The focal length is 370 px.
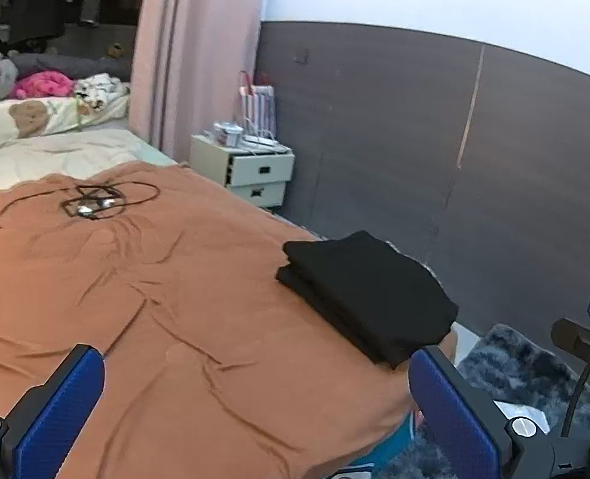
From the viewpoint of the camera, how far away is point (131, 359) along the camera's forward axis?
461mm

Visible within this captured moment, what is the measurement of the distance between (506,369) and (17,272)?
1.51 meters

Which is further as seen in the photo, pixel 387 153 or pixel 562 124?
pixel 387 153

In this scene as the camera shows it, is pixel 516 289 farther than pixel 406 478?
Yes

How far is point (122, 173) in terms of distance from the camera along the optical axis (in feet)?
3.38

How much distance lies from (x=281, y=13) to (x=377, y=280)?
5.698 ft

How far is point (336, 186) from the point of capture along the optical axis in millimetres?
1787

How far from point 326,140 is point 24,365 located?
5.306 ft

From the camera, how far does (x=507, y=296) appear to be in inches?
50.19

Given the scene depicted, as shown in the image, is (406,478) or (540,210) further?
(540,210)

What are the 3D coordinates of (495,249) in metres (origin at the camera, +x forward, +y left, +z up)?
(1.288, -0.772, -0.040)

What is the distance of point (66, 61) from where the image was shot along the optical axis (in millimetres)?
1478

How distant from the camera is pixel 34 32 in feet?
4.36

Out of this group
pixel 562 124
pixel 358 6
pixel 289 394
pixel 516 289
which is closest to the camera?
pixel 289 394

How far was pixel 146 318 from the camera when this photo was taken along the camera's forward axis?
1.798 ft

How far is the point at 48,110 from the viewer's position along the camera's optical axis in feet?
4.50

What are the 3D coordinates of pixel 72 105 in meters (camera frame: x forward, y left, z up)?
(1.447, 1.032, 0.639)

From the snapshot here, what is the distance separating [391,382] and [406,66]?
4.294ft

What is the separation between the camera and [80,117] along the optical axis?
58.65 inches

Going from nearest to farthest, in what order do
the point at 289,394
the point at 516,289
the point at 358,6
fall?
the point at 289,394 < the point at 516,289 < the point at 358,6

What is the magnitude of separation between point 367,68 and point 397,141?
0.37 meters

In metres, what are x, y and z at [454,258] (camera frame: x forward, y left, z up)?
(1.423, -0.648, -0.078)

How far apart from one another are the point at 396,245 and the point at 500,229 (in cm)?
48.6
